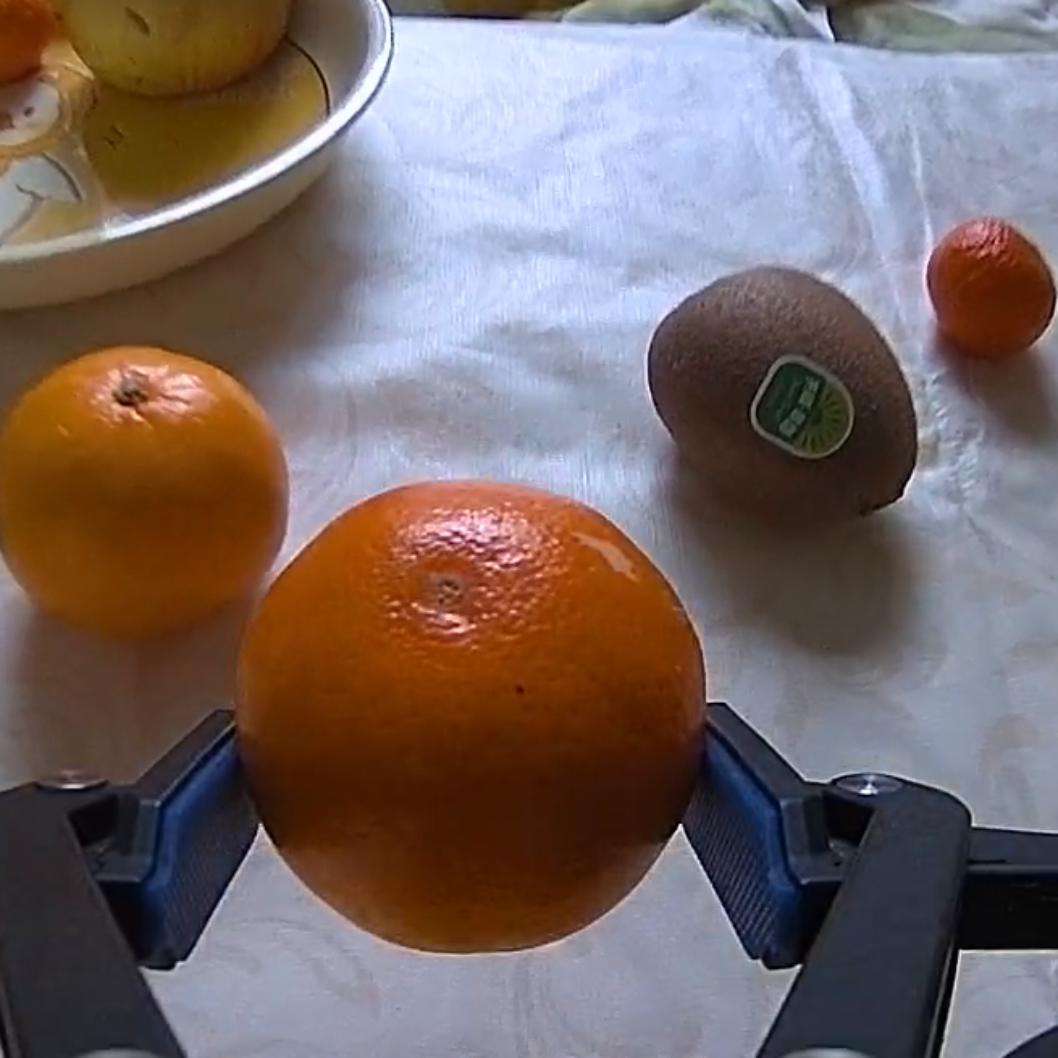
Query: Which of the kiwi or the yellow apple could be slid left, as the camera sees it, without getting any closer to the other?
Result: the yellow apple
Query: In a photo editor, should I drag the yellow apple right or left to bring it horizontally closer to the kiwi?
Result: right
